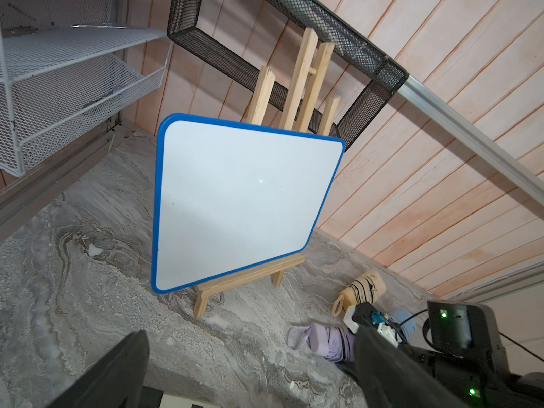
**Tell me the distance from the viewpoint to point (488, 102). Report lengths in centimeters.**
47.9

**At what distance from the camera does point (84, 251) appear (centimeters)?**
32.4

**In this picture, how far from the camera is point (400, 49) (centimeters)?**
44.2

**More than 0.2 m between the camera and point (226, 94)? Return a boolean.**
True

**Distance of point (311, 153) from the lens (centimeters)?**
33.6

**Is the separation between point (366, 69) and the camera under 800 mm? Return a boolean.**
True

